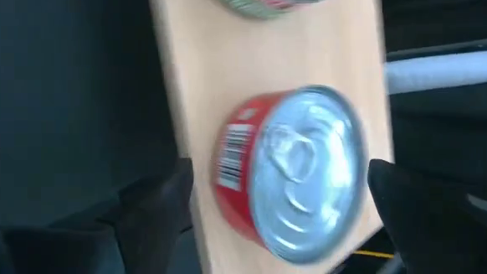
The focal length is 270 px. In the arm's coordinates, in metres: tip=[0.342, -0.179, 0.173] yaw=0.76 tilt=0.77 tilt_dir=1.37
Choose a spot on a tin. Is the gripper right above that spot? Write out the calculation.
Tin: at (289, 184)
Spot straight below the gripper: (283, 171)
Gap right in the image ≈ 0.002 m
Gap up in the image ≈ -0.006 m
Image right, in the arm's axes = (cos(yaw), sin(yaw)) = (cos(0.76), sin(0.76)) = (0.725, 0.689)
Image up, in the arm's axes = (-sin(yaw), cos(yaw)) = (-0.689, 0.725)
Move = gap right × image right + gap up × image up = 0.002 × (0.725, 0.689) + (-0.006) × (-0.689, 0.725) = (0.006, -0.003) m
Goal = tip + move = (0.342, -0.179) + (0.006, -0.003) = (0.348, -0.182) m
Length of the move = √(0.006² + (-0.003)²) = 0.007 m
Lined up (within 0.02 m)? 0.007 < 0.02, so yes
